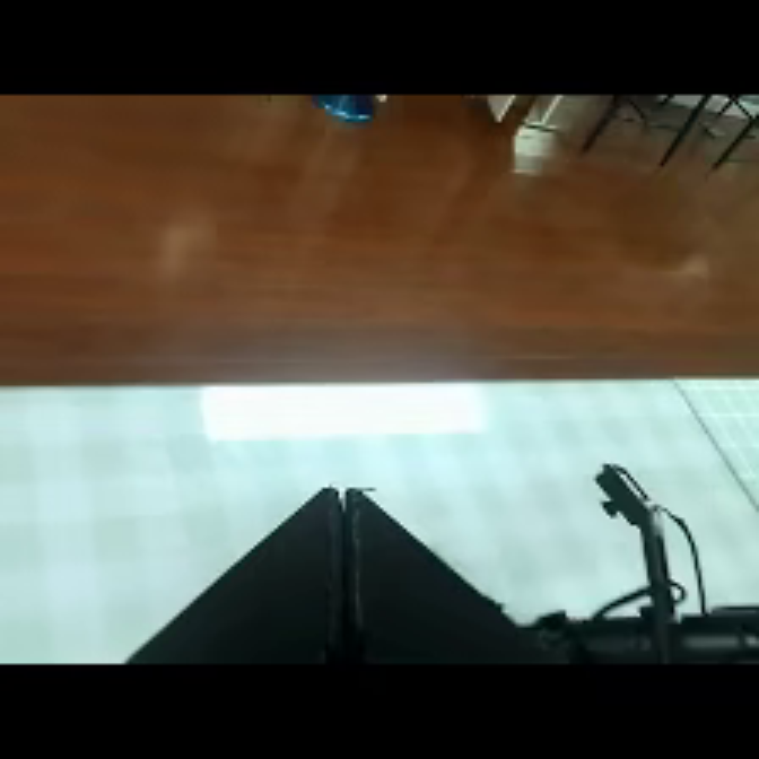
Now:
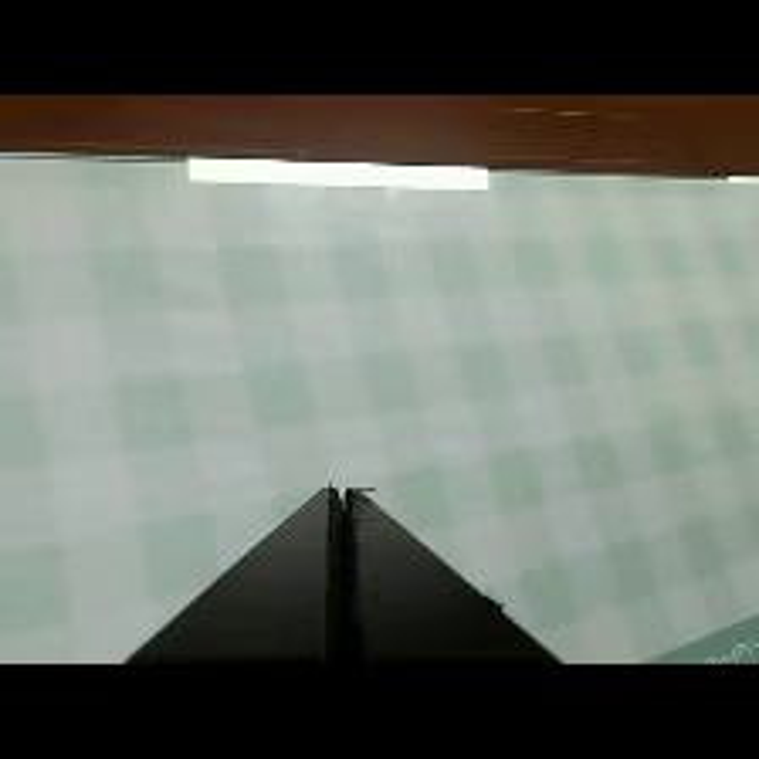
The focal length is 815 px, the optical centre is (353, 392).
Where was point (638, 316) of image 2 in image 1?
[490, 472]
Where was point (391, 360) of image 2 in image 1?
[289, 505]
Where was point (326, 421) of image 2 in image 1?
[239, 544]
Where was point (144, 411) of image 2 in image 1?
[110, 537]
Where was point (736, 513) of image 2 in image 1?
[581, 614]
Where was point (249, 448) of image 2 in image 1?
[182, 561]
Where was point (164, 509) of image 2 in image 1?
[120, 599]
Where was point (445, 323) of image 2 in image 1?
[331, 480]
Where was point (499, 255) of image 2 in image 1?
[374, 434]
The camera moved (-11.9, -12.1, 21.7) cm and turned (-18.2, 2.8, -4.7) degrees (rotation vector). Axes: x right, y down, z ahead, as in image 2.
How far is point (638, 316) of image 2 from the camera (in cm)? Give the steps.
Match in image 1: (490, 472)
Lens distortion: small
With the camera's turn undone = (490, 472) rotated by (18.2, -2.8, 4.7) degrees = (455, 220)
Shift in x = 455 - 638 = -183 px
Pixels from centre = 455 - 353 = 102 px
Depth = (focal length * move right - pixels from centre * move ahead) / shift = (815 * (-11.9) - 102 * 21.7) / (-183) = (-9698.5 - 2213.4) / (-183) = -11911.9 / (-183) = 65.1 cm
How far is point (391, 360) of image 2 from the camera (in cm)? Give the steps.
Match in image 1: (289, 505)
Lens distortion: small
With the camera's turn undone = (289, 505) rotated by (18.2, -2.8, 4.7) degrees = (249, 237)
Shift in x = 249 - 391 = -142 px
Pixels from centre = 249 - 353 = -104 px
Depth = (focal length * move right - pixels from centre * move ahead) / shift = (815 * (-11.9) - (-104) * 21.7) / (-142) = (-9698.5 - (-2256.8)) / (-142) = -7441.7 / (-142) = 52.4 cm
